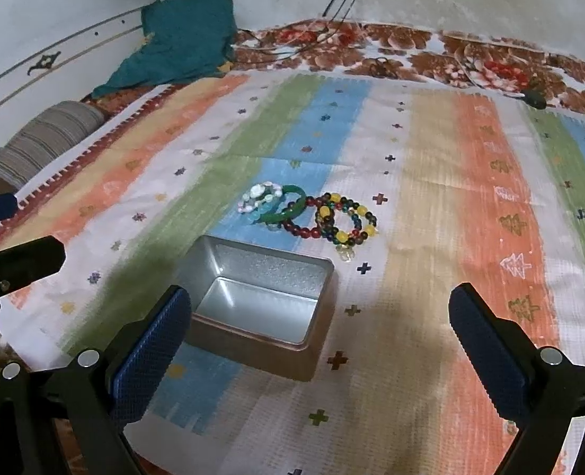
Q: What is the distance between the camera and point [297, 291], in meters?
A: Estimated at 0.334 m.
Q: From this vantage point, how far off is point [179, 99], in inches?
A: I'd say 30.4 in.
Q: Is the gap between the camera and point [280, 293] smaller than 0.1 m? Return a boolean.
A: false
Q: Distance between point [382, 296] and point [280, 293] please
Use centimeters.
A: 10.7 cm or so.
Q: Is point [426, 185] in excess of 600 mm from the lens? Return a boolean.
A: false
